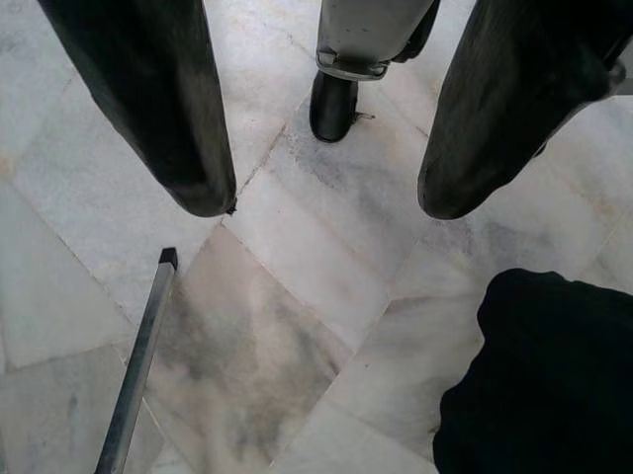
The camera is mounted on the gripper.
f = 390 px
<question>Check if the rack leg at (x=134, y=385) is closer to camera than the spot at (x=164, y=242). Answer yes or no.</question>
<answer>Yes</answer>
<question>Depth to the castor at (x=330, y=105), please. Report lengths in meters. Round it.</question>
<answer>0.57 meters</answer>
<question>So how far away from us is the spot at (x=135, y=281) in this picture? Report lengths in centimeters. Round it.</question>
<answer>64 centimeters</answer>
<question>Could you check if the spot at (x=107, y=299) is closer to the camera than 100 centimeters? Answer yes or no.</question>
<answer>Yes</answer>
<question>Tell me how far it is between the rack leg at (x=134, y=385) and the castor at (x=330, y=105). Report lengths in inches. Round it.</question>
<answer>18 inches</answer>
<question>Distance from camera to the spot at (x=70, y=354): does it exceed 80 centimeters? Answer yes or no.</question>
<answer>No</answer>
